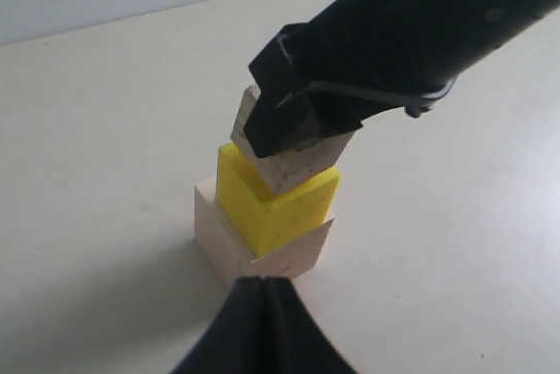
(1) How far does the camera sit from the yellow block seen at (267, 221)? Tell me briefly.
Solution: 12.6 inches.
